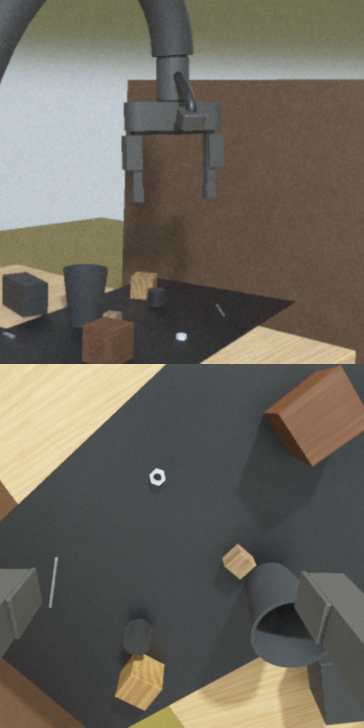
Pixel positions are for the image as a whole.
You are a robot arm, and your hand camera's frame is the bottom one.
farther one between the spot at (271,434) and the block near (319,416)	the spot at (271,434)
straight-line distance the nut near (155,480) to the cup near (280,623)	0.19 m
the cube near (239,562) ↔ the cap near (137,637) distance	0.14 m
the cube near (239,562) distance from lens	0.32 m
